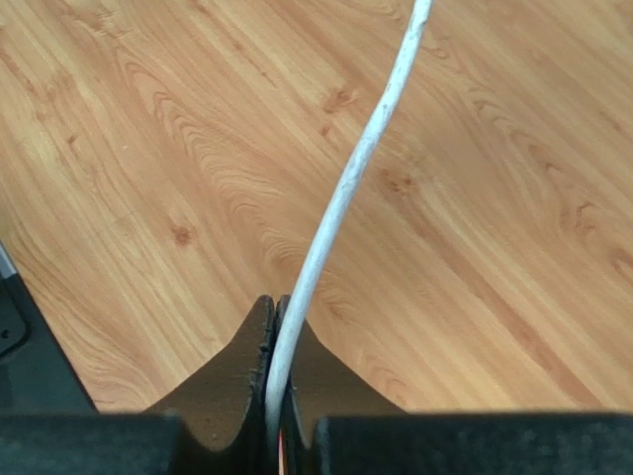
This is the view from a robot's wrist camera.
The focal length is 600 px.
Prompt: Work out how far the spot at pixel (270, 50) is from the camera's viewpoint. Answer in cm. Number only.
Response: 52

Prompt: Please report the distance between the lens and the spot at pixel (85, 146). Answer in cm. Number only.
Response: 48

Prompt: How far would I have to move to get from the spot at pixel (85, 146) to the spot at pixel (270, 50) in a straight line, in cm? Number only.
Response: 18

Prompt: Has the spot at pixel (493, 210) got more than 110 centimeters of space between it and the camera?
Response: nope

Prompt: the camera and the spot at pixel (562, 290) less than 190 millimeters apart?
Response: nope

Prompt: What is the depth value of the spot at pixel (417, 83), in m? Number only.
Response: 0.50

